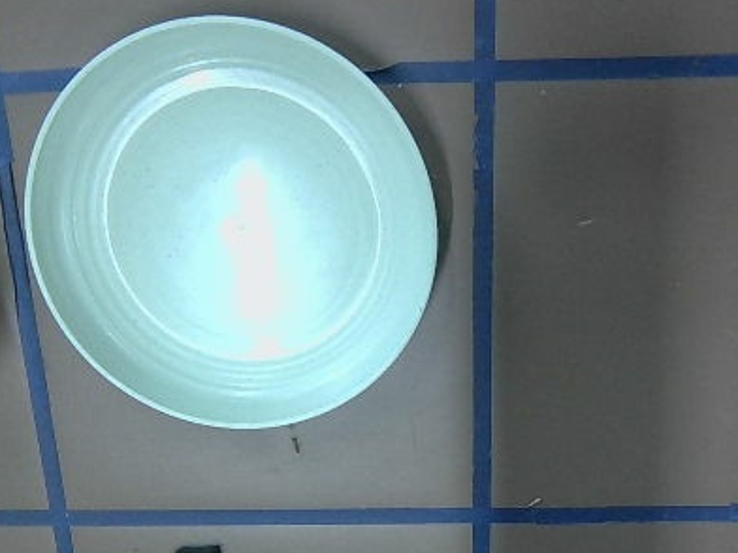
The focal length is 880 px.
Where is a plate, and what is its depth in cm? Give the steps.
Location: (232, 207)
Edges: (25, 222), (435, 222)
Size in pixels = 435 − 25 = 410 px
True size ≈ 19.5 cm
Depth = focal length × true size / size in pixels = 880 × 19.5 / 410 = 41.9 cm
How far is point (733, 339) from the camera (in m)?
0.455
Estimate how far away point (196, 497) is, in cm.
49.1
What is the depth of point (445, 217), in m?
0.438
